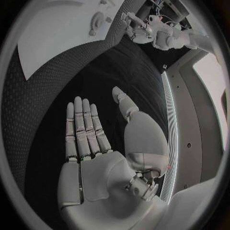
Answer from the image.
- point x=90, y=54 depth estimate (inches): 10.8
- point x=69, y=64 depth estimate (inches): 7.0
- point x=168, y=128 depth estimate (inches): 50.6
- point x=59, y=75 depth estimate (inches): 6.3
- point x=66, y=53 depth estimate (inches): 5.3
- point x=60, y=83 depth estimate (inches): 7.4
